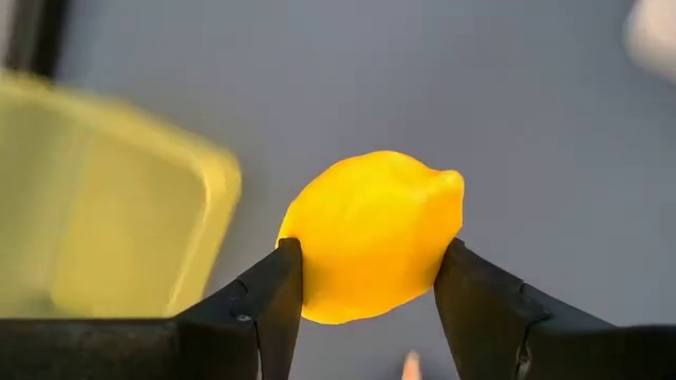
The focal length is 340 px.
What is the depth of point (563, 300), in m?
0.21
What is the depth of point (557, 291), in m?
0.21
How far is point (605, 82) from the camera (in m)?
0.18
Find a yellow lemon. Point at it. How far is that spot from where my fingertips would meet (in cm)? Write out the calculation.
Where the fingertips would meet: pixel (372, 253), depth ≈ 11.0 cm
Yellow lemon: pixel (374, 216), depth ≈ 9.2 cm
Forward = object depth - fingertip depth = 9.2 - 11.0 = -1.8 cm
Right of the fingertips ≈ -0.1 cm
Down from the fingertips ≈ -1.3 cm
Distance = √(forward² + right² + down²) = √((-1.8)² + (-0.1)² + (-1.3)²) = 2.2 cm
